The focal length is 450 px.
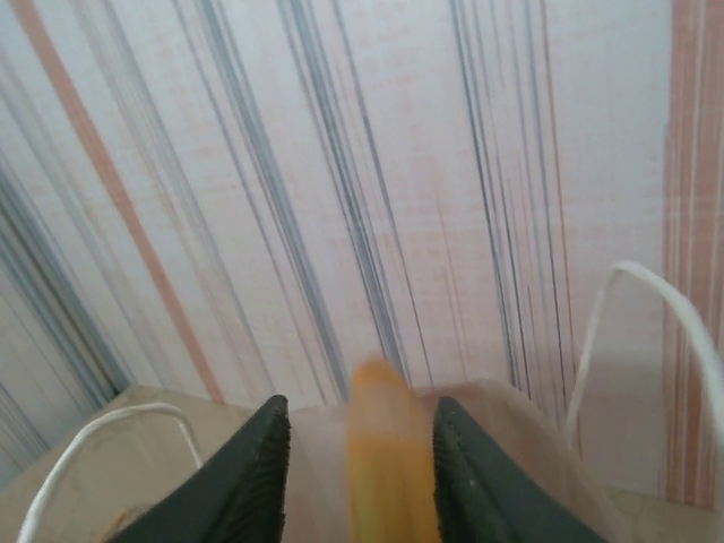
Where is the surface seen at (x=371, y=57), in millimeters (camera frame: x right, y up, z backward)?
(9, 163, -342)

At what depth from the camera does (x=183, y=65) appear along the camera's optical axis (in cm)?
43.1

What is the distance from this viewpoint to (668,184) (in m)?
0.291

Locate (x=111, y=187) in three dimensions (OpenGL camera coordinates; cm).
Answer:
(-32.7, 10.8, -58.4)

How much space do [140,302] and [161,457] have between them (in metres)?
0.233

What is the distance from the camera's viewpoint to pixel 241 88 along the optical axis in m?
0.414

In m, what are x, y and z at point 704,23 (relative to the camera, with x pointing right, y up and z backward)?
(0.192, 0.137, -0.247)

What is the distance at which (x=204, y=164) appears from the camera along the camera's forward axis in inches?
19.05

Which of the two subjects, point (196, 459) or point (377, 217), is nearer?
point (377, 217)

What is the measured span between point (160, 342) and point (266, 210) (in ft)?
1.265

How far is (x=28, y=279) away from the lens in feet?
2.486

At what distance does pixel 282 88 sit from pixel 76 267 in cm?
55.5

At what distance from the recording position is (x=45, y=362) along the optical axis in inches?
30.81

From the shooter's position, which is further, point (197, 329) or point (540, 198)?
point (197, 329)

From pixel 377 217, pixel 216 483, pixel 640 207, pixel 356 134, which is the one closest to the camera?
pixel 216 483

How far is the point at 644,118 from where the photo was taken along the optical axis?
0.280 m

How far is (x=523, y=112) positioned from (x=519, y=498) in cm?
30.2

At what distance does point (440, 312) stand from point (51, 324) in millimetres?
727

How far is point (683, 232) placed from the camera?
300 millimetres

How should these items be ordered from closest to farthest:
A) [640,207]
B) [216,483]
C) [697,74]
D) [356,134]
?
1. [216,483]
2. [697,74]
3. [640,207]
4. [356,134]

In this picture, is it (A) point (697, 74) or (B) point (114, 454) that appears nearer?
(A) point (697, 74)

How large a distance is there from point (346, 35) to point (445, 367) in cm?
32.0

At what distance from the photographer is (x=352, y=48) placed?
34.6cm
